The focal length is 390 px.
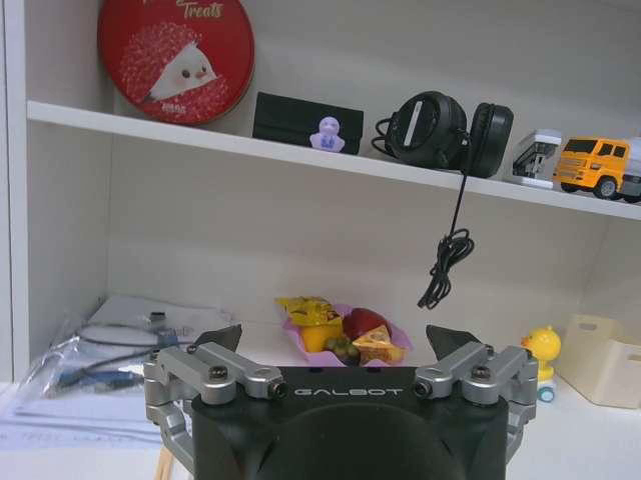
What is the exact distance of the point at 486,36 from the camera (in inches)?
26.64

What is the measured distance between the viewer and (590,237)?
2.622 feet

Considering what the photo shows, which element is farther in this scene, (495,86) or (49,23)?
(495,86)

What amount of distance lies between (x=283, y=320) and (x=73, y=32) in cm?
56.6

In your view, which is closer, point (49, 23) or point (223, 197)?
point (49, 23)

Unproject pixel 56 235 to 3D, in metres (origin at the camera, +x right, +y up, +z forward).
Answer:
(-0.348, 0.010, 0.520)

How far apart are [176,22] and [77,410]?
53.1 cm

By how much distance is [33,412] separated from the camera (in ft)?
1.45

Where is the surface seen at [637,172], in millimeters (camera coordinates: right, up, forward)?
(491, 108, 593)

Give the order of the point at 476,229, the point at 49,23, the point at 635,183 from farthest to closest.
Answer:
the point at 476,229, the point at 635,183, the point at 49,23

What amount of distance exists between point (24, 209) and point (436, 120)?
0.50m

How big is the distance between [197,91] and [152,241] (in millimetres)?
288

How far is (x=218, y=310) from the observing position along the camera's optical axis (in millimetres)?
759

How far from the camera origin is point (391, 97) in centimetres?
68.5

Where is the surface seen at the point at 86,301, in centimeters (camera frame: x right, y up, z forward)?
(-38.3, -9.8, 64.7)

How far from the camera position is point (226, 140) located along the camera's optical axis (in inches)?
17.67

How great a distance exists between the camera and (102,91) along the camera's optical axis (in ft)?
1.92

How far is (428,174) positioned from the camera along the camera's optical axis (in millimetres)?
481

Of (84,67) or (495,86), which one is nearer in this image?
(84,67)

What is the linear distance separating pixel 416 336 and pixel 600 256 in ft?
1.39

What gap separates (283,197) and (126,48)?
0.33 metres

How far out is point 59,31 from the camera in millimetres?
459

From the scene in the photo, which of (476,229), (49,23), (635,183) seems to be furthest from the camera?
(476,229)
